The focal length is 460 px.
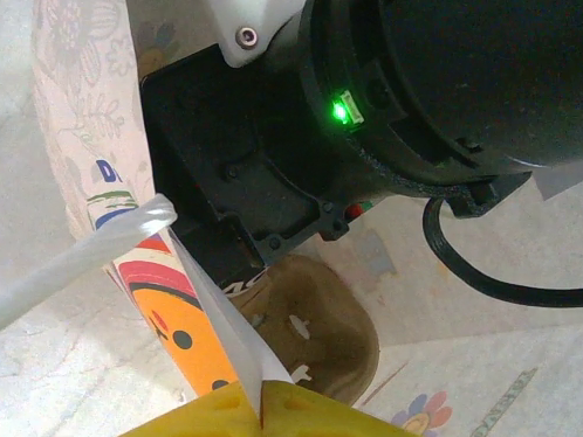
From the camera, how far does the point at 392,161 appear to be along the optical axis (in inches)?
4.21

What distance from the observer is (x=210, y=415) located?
7.4 cm

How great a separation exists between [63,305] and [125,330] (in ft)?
0.14

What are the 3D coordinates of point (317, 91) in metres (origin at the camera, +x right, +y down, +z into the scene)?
(0.006, -0.029, 0.107)

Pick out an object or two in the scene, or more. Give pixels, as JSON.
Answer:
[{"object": "holder", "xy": [319, 325]}]

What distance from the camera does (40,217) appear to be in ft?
0.99

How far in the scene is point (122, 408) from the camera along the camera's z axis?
0.936ft

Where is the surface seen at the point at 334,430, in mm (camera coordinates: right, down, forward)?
(7, 33, 71)

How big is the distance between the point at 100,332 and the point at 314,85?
25.3cm

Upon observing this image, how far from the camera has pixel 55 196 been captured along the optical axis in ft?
1.01

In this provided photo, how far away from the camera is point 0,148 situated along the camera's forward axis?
30.5cm

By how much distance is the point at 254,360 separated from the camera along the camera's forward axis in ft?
0.26

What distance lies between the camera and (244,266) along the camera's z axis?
139 mm

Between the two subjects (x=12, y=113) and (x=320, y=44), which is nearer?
(x=320, y=44)

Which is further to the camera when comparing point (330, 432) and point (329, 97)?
point (329, 97)

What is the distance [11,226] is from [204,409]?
0.28 metres

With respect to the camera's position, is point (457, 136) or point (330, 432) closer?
point (330, 432)

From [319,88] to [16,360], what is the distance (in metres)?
0.27
